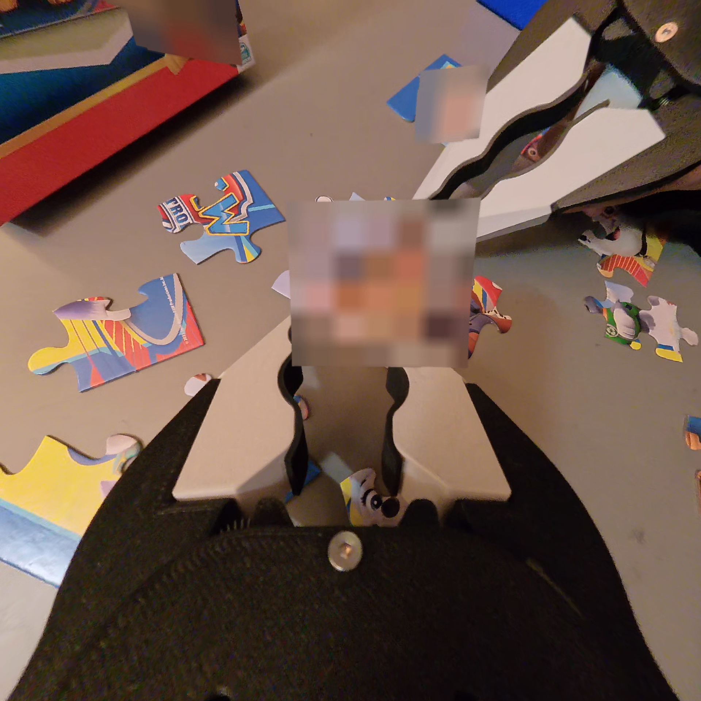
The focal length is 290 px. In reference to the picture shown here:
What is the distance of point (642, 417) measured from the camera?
0.179m

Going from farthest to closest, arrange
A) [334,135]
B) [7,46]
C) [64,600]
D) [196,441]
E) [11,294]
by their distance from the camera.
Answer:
[334,135] → [11,294] → [7,46] → [196,441] → [64,600]

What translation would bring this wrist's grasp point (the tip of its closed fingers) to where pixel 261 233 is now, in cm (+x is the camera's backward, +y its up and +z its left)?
(-2.2, 5.5, 5.3)

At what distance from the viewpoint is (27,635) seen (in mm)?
110

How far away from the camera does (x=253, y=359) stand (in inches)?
4.06

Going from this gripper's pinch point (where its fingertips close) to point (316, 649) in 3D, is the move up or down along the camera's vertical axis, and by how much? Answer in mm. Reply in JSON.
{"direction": "down", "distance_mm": 55}

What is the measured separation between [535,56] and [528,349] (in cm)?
14.0

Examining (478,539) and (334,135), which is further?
(334,135)

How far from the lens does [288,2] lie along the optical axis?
23.7cm

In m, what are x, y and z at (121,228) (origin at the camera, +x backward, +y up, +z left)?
(-0.161, 0.067, 0.126)

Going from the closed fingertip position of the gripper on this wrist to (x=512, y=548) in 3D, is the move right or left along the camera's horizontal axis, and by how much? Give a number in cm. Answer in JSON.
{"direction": "right", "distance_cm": 3.0}

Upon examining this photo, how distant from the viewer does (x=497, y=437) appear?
75 millimetres

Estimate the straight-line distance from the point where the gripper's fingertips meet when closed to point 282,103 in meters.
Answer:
0.174

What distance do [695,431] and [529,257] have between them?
0.147 m

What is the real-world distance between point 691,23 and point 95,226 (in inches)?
10.59

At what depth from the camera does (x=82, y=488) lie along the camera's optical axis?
0.411 feet

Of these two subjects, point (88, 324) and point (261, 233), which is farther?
point (261, 233)

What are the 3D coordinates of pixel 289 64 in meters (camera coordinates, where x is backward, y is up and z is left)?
(-0.218, 0.212, 0.045)

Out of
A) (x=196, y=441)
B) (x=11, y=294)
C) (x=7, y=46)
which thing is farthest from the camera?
(x=11, y=294)

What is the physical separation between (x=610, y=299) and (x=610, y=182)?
115mm

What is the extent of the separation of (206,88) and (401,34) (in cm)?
18.2

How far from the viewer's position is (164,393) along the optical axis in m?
0.142

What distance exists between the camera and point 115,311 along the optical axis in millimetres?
148

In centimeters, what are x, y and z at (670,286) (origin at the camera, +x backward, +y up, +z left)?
(-21.4, 4.7, -23.3)

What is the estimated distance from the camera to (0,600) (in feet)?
0.366

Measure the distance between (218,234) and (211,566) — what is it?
0.167 m

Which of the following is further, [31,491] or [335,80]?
[335,80]
